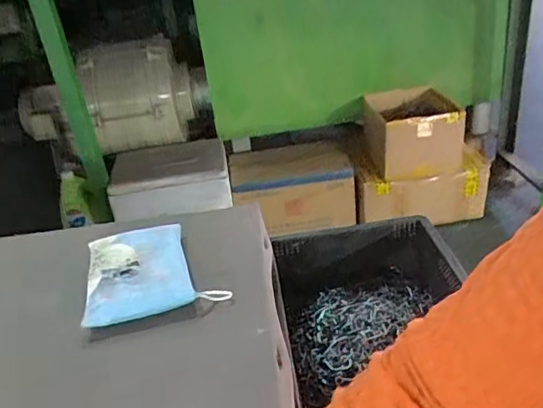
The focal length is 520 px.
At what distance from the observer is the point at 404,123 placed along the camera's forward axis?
6.194ft

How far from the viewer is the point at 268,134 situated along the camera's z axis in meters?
2.405

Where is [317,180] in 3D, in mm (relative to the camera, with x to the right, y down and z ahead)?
(176, -90, 1964)

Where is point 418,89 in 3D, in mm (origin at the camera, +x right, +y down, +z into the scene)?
(664, -516, 2348)

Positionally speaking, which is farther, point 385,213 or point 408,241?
point 385,213

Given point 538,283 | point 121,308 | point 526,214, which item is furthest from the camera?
point 526,214

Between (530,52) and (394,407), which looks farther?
(530,52)

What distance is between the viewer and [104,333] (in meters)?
0.549

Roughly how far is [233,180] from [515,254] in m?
1.586

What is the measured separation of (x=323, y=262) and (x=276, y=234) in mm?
1102

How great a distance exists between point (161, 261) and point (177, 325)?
85 millimetres

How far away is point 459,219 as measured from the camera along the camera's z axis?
6.745 feet

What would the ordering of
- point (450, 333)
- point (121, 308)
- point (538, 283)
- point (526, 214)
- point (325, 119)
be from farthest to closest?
point (325, 119) > point (526, 214) > point (121, 308) > point (450, 333) > point (538, 283)

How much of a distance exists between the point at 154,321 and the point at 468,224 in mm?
1740

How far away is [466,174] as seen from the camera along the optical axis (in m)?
2.007

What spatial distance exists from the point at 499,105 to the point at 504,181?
0.382m

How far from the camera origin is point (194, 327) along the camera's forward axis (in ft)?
1.846

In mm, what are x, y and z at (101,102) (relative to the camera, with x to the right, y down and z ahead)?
(-709, -423, 2164)

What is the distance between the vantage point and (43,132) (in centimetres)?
198.7

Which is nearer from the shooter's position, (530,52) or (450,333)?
(450,333)

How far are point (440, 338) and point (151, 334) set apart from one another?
342mm

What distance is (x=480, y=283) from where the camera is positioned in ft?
0.982

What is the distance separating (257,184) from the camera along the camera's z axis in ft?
6.163
